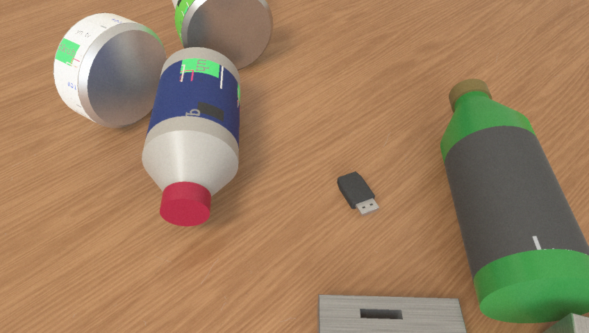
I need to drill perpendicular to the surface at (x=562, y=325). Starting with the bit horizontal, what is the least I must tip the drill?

0°

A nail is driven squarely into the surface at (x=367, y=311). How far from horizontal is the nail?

2°

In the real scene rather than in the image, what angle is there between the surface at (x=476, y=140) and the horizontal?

41°

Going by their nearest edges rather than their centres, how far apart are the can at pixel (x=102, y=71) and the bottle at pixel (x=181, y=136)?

11 millimeters

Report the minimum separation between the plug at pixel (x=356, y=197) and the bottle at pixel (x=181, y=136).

74 millimeters

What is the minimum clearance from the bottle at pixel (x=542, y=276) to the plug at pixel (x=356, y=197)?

49 millimeters

